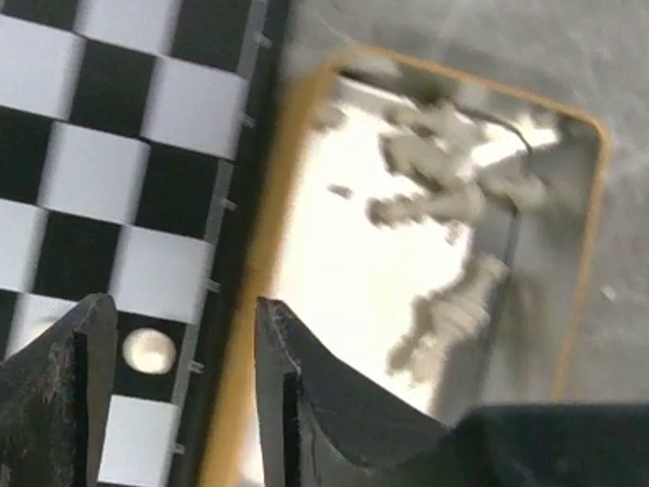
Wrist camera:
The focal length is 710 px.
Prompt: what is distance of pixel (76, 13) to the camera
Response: The distance between the lens and pixel (76, 13) is 249 mm.

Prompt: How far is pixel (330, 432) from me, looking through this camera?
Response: By my estimate, pixel (330, 432) is 81 mm from the camera.

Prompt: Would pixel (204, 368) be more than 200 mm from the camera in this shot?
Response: yep

